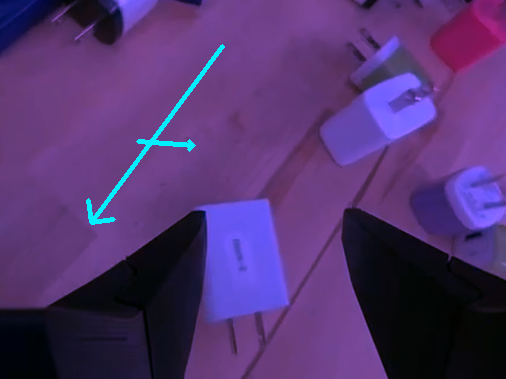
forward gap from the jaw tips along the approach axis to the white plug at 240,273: 4.1 cm.
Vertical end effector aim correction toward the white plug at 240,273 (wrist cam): Down.
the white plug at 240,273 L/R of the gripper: Left.
